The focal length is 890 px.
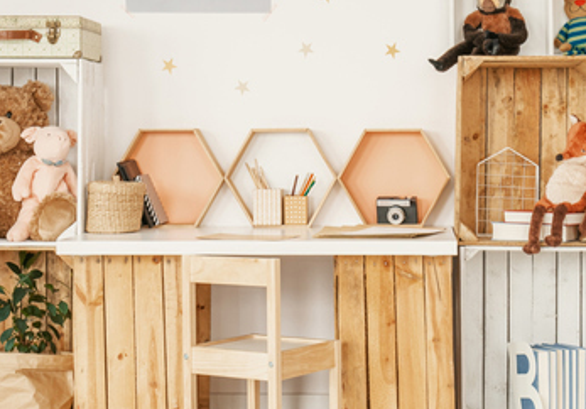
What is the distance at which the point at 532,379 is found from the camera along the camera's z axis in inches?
107

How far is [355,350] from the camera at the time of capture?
2652 mm

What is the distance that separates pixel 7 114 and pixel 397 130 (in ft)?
4.25

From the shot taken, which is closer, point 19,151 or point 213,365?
point 213,365

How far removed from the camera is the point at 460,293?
2.92 m

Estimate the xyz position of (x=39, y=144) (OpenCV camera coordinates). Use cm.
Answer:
(-81, -20, 296)

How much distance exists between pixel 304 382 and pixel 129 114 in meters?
1.09

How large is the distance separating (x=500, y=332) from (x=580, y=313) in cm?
28

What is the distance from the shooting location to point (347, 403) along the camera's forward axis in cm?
267

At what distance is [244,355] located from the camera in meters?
2.52

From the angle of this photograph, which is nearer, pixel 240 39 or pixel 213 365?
pixel 213 365

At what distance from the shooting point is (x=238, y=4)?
3.03 m

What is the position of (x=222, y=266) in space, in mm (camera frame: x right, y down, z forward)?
(-195, 171, 2541)

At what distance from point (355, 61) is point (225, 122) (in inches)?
19.3

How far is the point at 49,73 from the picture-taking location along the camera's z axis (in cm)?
315

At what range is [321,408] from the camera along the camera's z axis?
304 centimetres

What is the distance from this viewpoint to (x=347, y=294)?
2.65 metres

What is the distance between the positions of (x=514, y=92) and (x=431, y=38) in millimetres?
334

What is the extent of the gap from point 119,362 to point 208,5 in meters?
1.20

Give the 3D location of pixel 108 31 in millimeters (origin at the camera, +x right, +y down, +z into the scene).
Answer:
(-627, -595, 3096)
